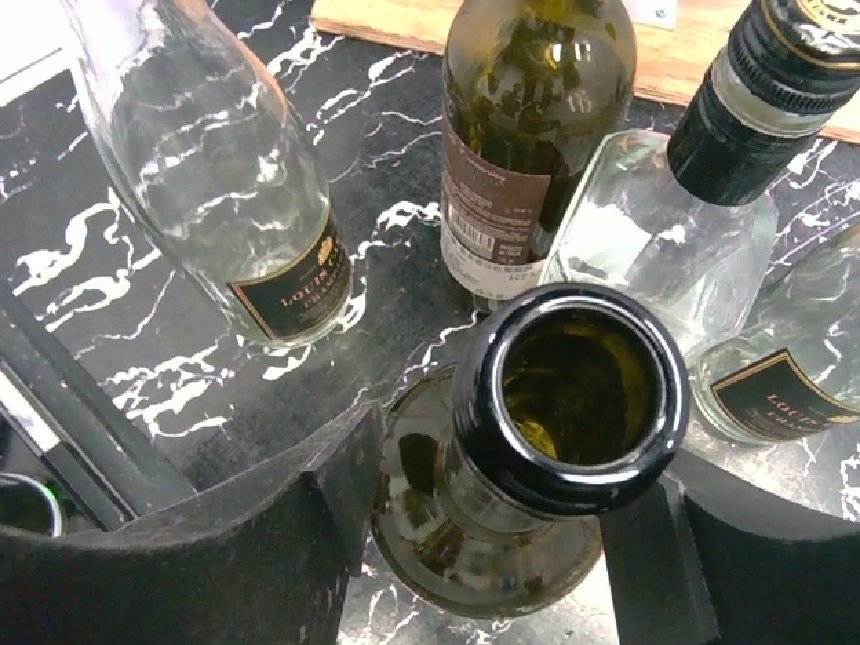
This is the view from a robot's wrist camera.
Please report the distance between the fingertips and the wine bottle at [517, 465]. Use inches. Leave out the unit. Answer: 3.3
